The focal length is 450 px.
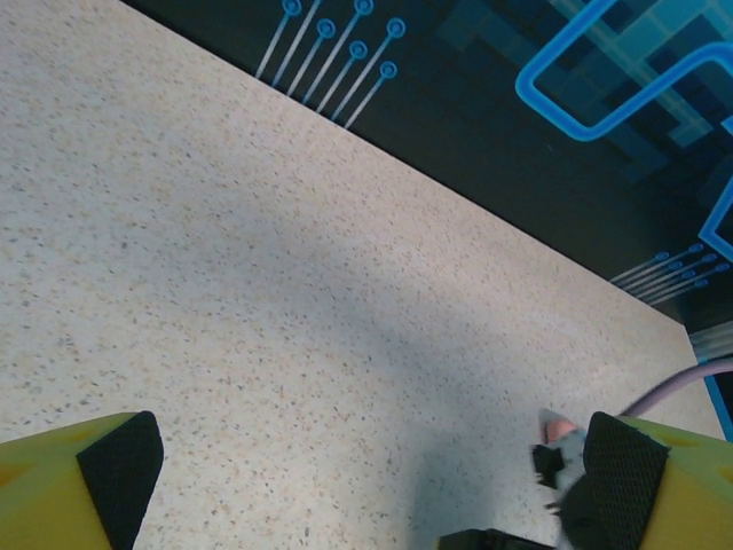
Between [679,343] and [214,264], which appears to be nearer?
[214,264]

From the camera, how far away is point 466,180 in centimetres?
57.2

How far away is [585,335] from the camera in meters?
0.604

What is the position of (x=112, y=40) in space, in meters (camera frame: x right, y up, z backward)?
(-0.223, 0.206, -0.388)

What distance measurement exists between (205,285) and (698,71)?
507mm

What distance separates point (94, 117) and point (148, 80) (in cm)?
6.8

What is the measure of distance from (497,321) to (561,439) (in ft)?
0.781

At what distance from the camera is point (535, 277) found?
599 millimetres

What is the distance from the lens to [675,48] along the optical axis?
1.382 feet

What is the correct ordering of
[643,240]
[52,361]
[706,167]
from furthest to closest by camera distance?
1. [643,240]
2. [706,167]
3. [52,361]

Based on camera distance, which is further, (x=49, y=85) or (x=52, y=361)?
(x=49, y=85)

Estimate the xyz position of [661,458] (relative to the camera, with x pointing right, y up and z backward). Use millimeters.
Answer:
(47, -30, -71)

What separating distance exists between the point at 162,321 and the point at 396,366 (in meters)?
0.199

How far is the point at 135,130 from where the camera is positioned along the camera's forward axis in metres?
0.361

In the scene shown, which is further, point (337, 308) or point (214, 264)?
point (337, 308)

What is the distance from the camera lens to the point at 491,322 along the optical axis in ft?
1.651

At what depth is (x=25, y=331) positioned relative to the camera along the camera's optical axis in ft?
0.851

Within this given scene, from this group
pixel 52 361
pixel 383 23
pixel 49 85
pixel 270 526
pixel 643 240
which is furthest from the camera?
pixel 643 240

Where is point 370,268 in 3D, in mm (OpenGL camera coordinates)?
(4, 6, -437)

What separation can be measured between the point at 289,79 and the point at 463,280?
291mm

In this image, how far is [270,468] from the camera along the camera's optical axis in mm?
301

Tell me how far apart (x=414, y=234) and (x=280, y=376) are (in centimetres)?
23.4

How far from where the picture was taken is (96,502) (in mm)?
75
